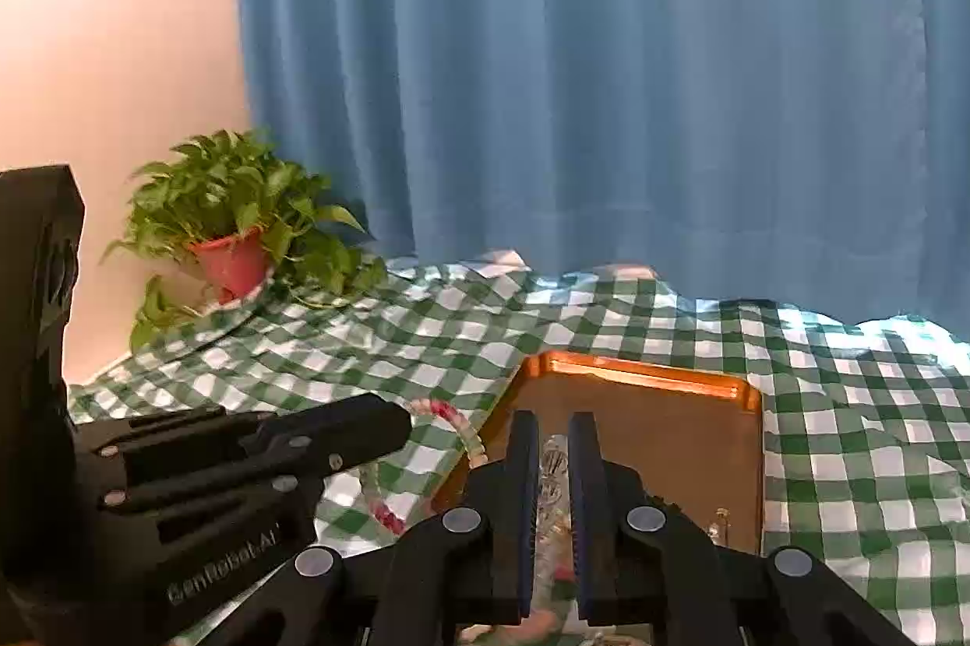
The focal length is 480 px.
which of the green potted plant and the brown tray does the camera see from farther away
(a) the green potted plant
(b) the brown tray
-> a
